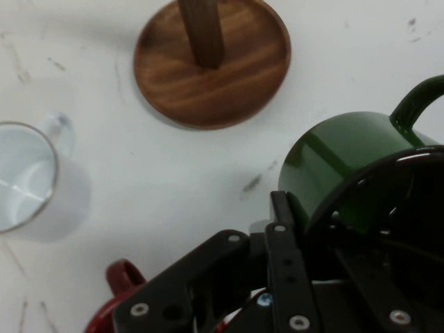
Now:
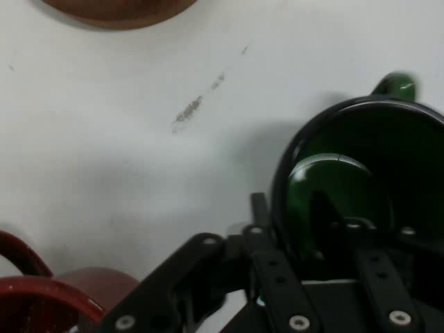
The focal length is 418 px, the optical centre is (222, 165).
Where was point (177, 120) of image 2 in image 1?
[243, 190]
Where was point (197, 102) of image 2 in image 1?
[258, 178]
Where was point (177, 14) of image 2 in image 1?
[245, 121]
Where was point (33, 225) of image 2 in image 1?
[143, 261]
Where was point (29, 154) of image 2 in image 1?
[143, 211]
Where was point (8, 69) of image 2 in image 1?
[132, 154]
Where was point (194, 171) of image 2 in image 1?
[255, 227]
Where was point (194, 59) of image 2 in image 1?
[256, 150]
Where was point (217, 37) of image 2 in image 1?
[272, 135]
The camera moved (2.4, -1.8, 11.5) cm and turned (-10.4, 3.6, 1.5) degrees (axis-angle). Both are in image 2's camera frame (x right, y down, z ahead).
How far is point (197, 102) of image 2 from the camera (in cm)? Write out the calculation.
Match in image 1: (258, 178)
Lens distortion: small
With the camera's turn undone = (258, 178) rotated by (10.4, -3.6, -1.5) degrees = (231, 101)
Disparity in x = 231 - 197 = 34 px
Pixels from centre = 231 - 222 = 9 px
Depth = (focal length * move right - pixels from centre * move ahead) / disparity = (418 * 2.4 - 9 * 11.5) / 34 = (1003.2 - 103.5) / 34 = 899.7 / 34 = 26.5 cm
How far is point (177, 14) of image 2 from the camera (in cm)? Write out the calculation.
Match in image 1: (245, 121)
Lens distortion: small
With the camera's turn undone = (245, 121) rotated by (10.4, -3.6, -1.5) degrees = (217, 42)
Disparity in x = 217 - 177 = 40 px
Pixels from centre = 217 - 222 = -5 px
Depth = (focal length * move right - pixels from centre * move ahead) / disparity = (418 * 2.4 - (-5) * 11.5) / 40 = (1003.2 - (-57.5)) / 40 = 1060.7 / 40 = 26.5 cm
